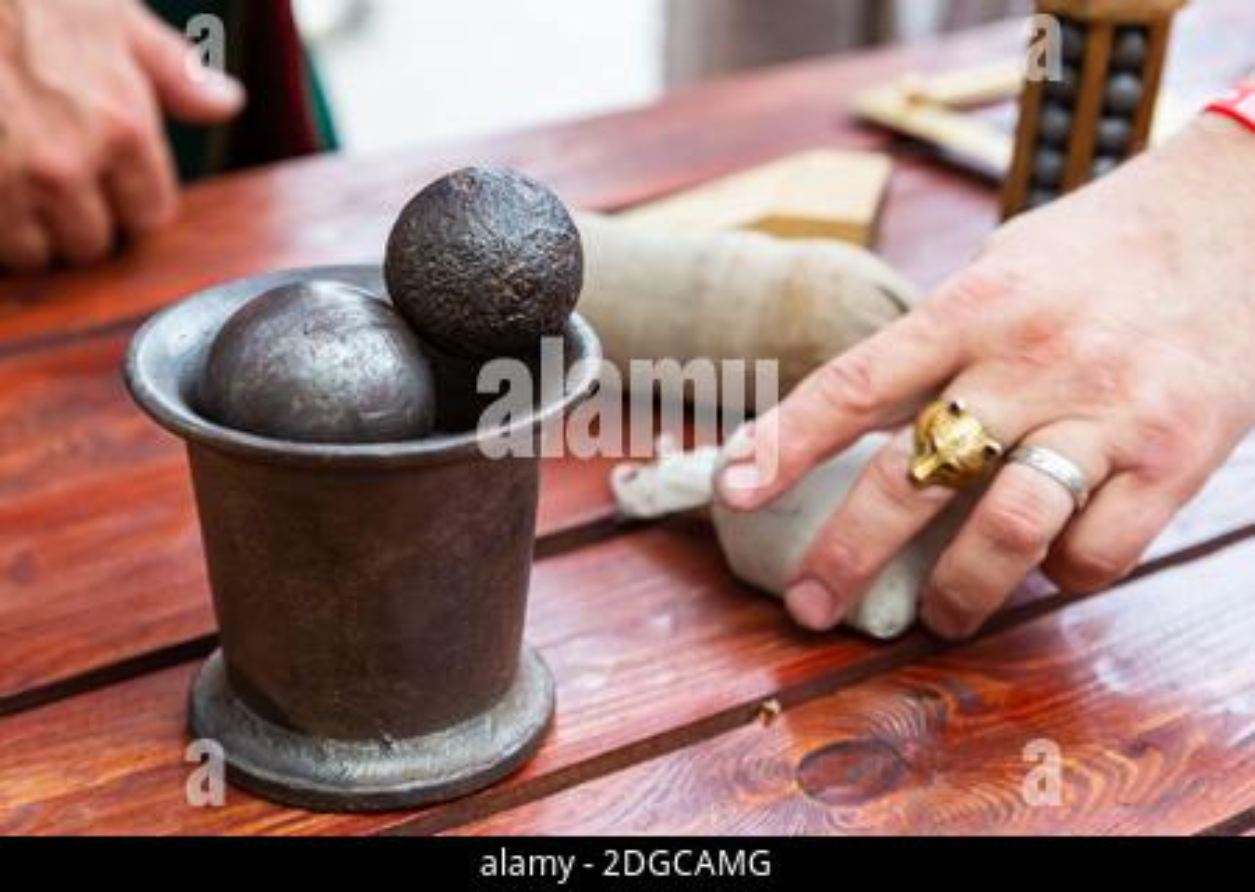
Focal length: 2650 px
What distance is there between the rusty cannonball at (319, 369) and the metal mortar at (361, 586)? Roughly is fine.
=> 7 cm
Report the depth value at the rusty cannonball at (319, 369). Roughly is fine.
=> 73 cm
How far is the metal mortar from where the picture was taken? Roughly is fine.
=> 75 cm
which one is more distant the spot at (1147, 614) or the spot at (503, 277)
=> The spot at (1147, 614)
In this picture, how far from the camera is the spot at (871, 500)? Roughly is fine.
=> 86 cm
